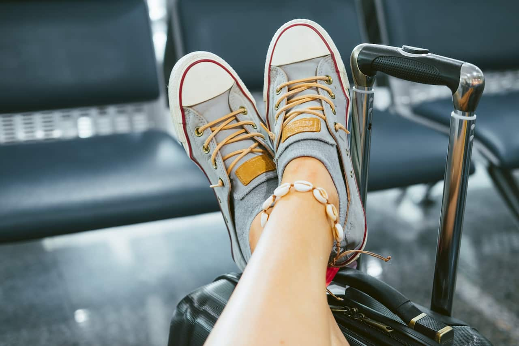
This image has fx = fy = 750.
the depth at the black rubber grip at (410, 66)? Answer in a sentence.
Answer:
The black rubber grip at (410, 66) is at a depth of 35.8 in.
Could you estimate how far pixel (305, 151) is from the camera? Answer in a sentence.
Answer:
The estimated depth of pixel (305, 151) from the camera is 38.9 in.
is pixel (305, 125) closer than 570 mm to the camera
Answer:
No
